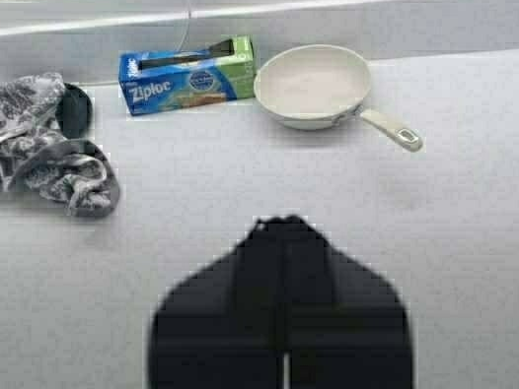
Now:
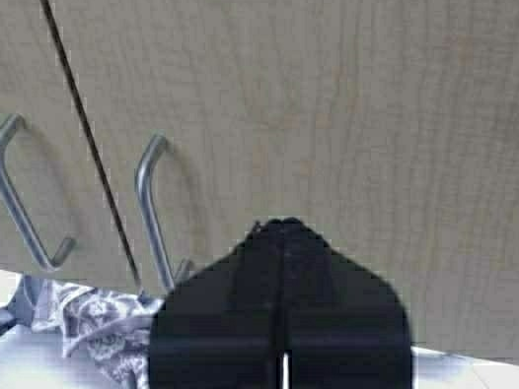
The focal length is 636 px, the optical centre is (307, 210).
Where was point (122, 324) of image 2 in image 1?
[51, 149]
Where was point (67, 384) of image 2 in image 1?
[11, 203]
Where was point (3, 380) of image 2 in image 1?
out of view
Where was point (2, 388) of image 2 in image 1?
out of view
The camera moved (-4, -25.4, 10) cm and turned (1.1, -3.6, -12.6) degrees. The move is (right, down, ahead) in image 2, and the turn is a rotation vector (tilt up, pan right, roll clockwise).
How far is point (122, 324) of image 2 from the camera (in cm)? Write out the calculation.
Same point in image 1: (51, 149)
Lens distortion: small
Without the rotation = (51, 149) rotated by (-1.1, 3.6, 12.6) degrees = (114, 114)
Shift in y = 114 − 324 = -210 px
Pixels from centre = 114 − 210 = -96 px
Depth = (focal length × move down − pixels from centre × move ahead) ÷ shift = (636 × (-25.4) − (-96) × 10) ÷ (-210) = (-16154.4 − (-960)) ÷ (-210) = -15194.4 ÷ (-210) = 72.4 cm
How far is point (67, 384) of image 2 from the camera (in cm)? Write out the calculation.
Same point in image 1: (11, 203)
Lens distortion: small
Without the rotation = (11, 203) rotated by (-1.1, 3.6, 12.6) degrees = (65, 157)
Shift in y = 157 − 384 = -227 px
Pixels from centre = 157 − 210 = -53 px
Depth = (focal length × move down − pixels from centre × move ahead) ÷ shift = (636 × (-25.4) − (-53) × 10) ÷ (-227) = (-16154.4 − (-530)) ÷ (-227) = -15624.4 ÷ (-227) = 68.8 cm
